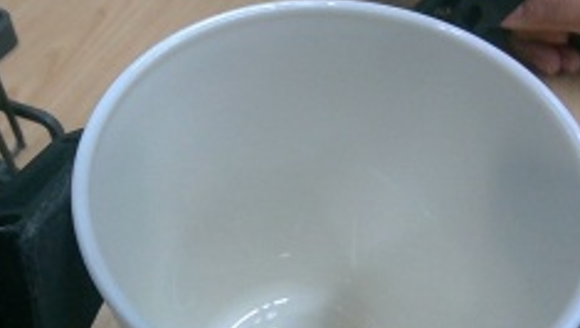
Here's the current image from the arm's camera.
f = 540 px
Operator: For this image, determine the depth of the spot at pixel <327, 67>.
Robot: 3.6 inches from the camera.
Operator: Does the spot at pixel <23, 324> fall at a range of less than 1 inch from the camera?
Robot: no
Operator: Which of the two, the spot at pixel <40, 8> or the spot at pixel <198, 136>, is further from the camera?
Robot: The spot at pixel <40, 8> sits farther back.
